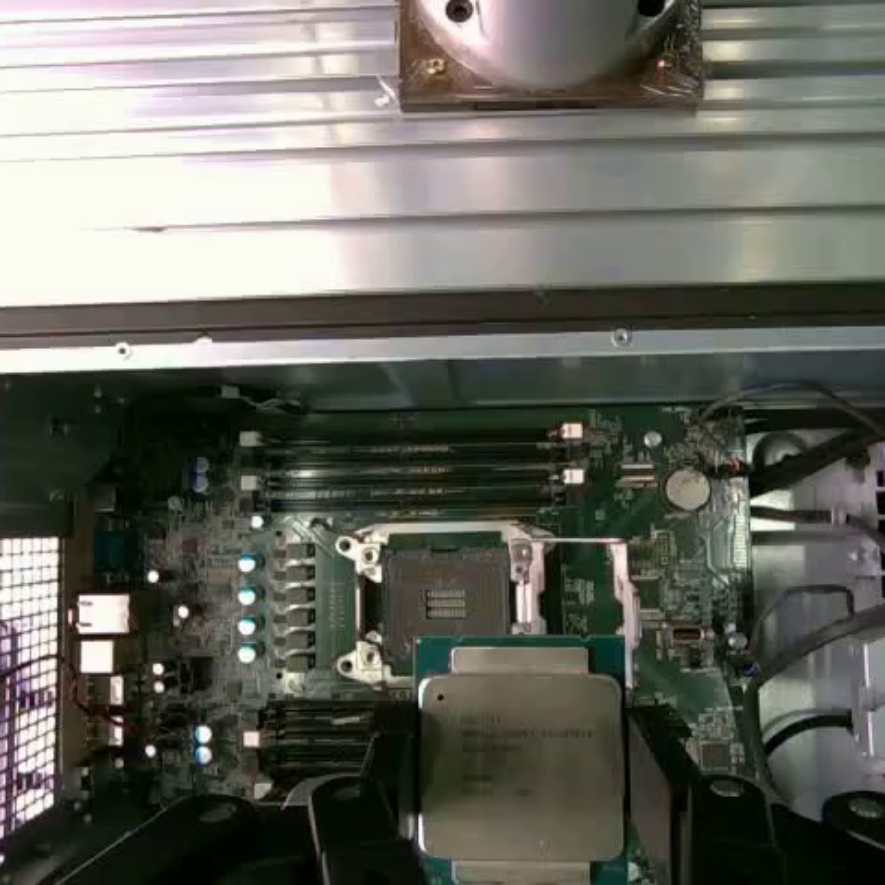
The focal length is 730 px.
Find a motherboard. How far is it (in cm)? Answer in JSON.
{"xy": [303, 544], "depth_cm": 33.9}
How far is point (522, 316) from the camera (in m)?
0.199
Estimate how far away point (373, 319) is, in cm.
20.0
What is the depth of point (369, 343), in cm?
20.0
